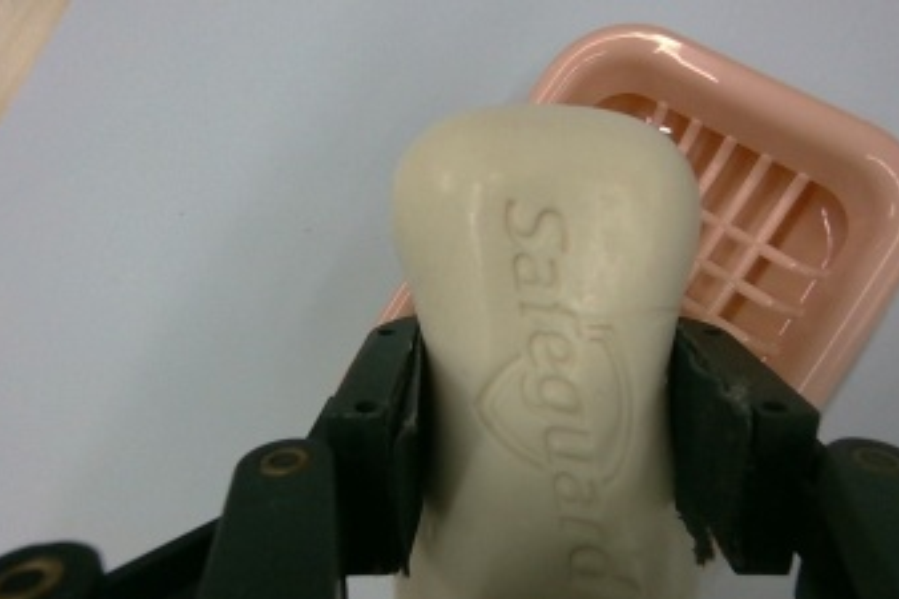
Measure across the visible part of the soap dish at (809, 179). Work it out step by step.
Actual size: about 8.4 cm
Edges: (553, 64), (889, 295)
Size in pixels = sqrt((889 - 553)^2 + (295 - 64)^2) = 408 px
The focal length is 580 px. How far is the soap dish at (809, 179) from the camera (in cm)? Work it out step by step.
Depth = focal length * actual size / size in pixels = 580 * 8.4 / 408 = 11.9 cm
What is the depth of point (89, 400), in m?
0.193
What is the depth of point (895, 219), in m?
0.109
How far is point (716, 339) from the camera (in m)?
0.090
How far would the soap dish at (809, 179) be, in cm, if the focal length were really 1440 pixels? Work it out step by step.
Depth = focal length * actual size / size in pixels = 1440 * 8.4 / 408 = 29.6 cm
